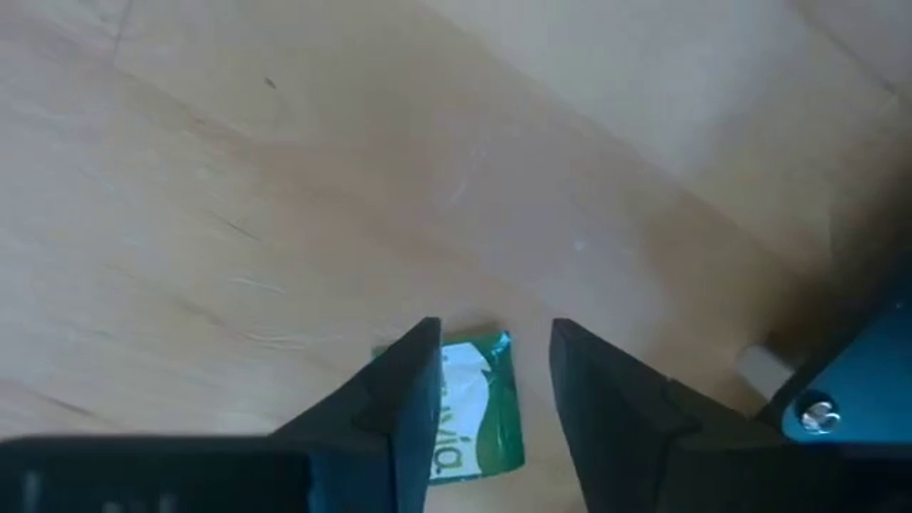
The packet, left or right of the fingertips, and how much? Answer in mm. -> left: 2
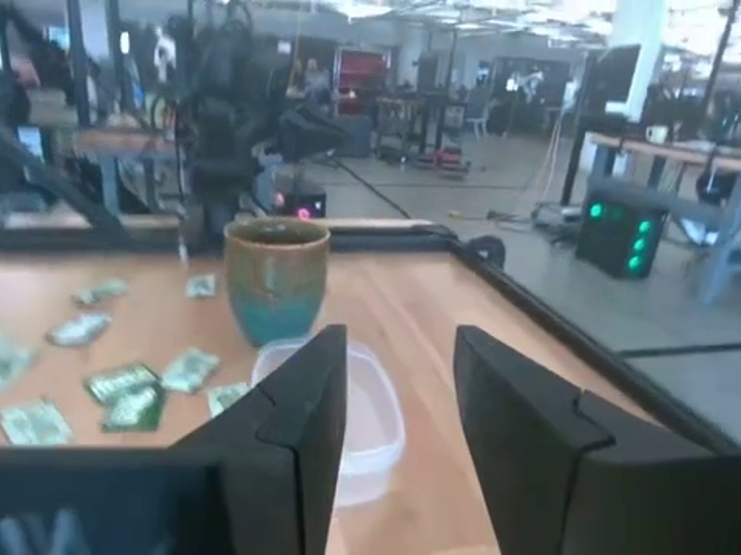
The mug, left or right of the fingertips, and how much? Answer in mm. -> left: 78
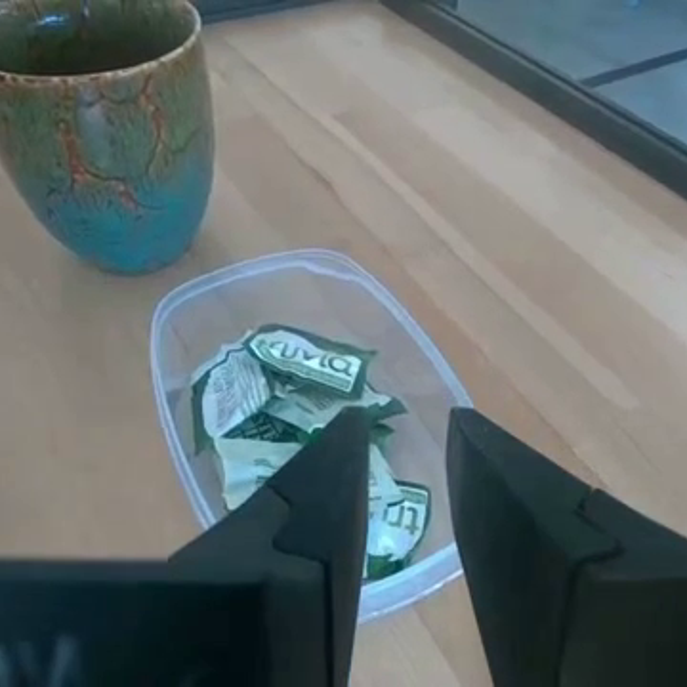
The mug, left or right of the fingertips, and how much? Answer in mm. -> left: 113
